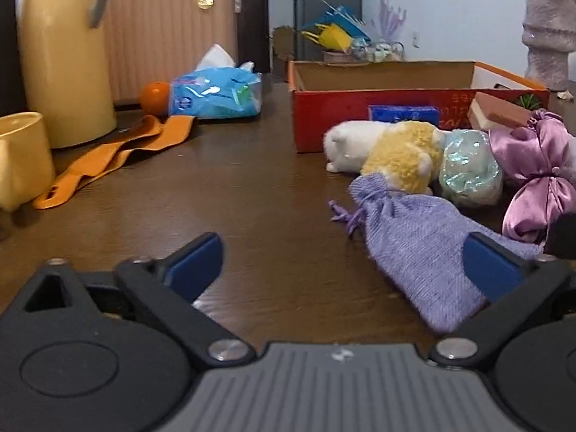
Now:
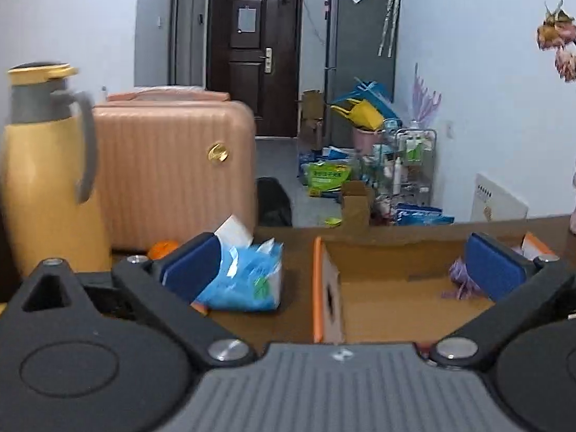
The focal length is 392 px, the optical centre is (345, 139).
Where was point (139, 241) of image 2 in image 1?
[135, 91]
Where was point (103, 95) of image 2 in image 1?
hidden
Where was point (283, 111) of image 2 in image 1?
[255, 48]
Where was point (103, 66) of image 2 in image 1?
hidden
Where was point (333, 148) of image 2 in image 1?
hidden
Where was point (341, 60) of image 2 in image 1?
out of view
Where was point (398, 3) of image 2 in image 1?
out of view
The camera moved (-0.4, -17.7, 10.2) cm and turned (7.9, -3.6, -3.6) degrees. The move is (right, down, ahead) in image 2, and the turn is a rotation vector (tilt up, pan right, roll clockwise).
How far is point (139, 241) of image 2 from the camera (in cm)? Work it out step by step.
In image 1: (135, 91)
Lens distortion: too large to triangulate
Estimated depth ≈ 53.7 cm
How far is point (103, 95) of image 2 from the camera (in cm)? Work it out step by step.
In image 1: hidden, so can't triangulate
Estimated depth ≈ 241.7 cm
